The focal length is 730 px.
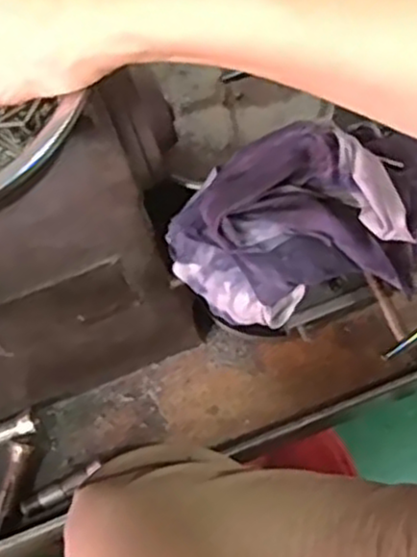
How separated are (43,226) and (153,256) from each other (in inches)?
3.28

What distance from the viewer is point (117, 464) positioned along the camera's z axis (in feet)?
1.83

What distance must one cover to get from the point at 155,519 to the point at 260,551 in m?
0.08

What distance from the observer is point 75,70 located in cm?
30.9

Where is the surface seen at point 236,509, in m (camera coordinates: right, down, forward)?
(0.018, 0.144, 0.440)

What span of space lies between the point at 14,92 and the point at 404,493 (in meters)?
0.33

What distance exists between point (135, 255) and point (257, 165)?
11.8 cm

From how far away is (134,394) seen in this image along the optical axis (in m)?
0.63

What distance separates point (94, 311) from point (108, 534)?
15.4 centimetres

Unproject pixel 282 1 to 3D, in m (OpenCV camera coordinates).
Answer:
(0.026, -0.095, 0.264)

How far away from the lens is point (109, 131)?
40.9 centimetres

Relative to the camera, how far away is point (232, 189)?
1.334 feet

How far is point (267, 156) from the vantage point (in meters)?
0.41

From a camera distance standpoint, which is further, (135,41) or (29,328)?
(29,328)

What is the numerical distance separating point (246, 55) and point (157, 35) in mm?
34

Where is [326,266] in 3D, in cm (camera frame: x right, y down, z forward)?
(6.7, -0.6, 41.0)

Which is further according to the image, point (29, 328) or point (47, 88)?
point (29, 328)

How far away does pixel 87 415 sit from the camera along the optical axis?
0.63 metres

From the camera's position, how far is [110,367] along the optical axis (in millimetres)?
618

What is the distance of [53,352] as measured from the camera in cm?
55.9
